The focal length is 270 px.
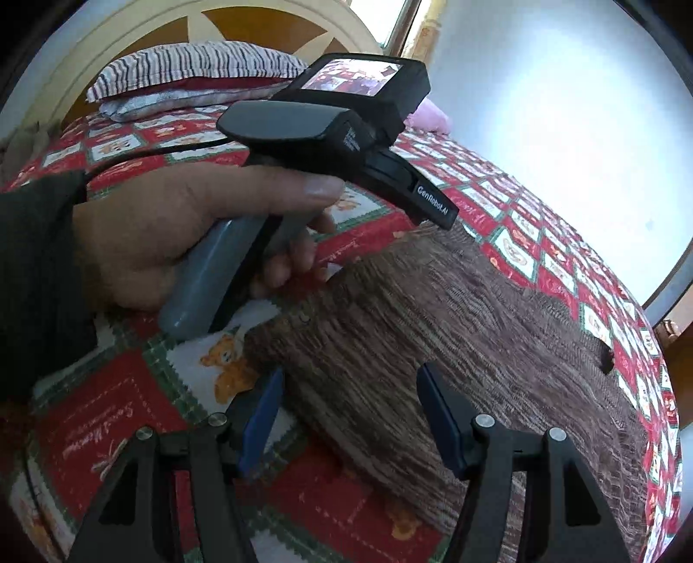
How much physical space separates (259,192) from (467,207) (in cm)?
34.5

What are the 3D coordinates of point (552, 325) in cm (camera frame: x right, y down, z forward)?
(21.6, 3.0, 22.2)

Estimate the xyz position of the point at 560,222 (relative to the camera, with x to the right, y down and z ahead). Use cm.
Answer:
(77.8, -27.8, 72.6)

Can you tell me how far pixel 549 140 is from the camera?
47.65 inches

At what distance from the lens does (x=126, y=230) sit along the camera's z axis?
81 millimetres

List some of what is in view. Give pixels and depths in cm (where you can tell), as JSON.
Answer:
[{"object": "garment", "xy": [432, 312], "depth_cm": 17.6}, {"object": "striped pillow", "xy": [191, 64]}]

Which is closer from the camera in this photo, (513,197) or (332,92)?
(332,92)

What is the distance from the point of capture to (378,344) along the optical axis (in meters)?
0.146

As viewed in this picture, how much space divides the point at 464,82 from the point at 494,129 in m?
0.429

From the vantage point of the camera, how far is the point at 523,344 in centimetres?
19.0

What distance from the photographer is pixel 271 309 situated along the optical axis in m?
0.144

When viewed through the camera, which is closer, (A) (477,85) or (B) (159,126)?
(B) (159,126)

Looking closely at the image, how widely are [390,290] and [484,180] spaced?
0.591 meters

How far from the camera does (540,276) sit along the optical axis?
31.4 cm

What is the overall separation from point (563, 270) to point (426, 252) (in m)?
0.371

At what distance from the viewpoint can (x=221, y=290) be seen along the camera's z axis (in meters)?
0.117

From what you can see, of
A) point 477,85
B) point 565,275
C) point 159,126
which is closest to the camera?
point 159,126

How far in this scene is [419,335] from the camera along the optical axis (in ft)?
0.525
